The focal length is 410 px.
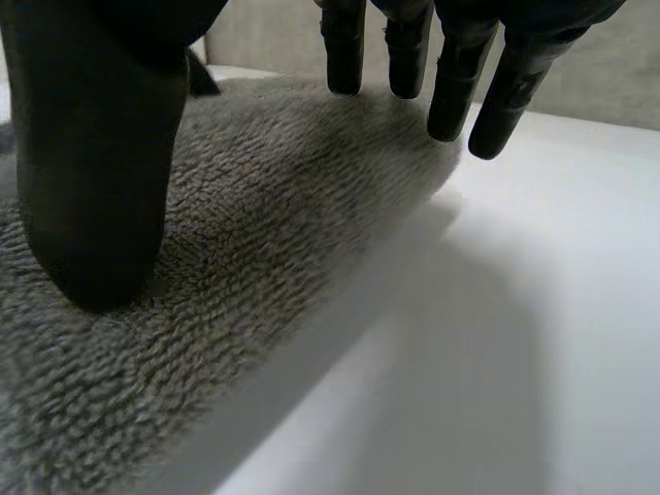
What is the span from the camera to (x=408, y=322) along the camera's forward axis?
272mm

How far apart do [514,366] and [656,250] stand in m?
0.184

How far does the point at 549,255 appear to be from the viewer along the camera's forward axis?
32.1cm

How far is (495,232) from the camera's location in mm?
343

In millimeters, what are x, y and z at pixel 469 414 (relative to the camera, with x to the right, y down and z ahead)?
(81, 96, 228)

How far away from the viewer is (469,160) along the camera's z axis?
0.439 meters

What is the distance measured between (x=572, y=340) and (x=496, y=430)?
0.089 m

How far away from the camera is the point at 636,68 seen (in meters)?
0.476

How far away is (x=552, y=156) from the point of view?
444mm

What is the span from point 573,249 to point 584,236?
2.3cm

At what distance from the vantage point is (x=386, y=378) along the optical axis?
24.0cm

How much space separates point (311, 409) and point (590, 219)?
0.972 ft

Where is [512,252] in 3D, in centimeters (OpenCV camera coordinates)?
(14.9, 0.6, 32.4)

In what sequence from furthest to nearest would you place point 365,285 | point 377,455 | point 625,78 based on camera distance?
point 625,78 > point 365,285 > point 377,455

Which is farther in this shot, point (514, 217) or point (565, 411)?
point (514, 217)

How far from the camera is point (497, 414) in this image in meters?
0.228

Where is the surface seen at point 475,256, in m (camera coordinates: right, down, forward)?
(0.118, 0.010, 0.320)

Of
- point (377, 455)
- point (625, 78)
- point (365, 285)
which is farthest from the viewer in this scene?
point (625, 78)

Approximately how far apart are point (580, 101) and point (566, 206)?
23.7 centimetres

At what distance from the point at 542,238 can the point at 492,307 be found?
99 millimetres

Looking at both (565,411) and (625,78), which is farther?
(625,78)

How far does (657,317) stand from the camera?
10.90 inches

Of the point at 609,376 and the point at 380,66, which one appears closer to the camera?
the point at 609,376
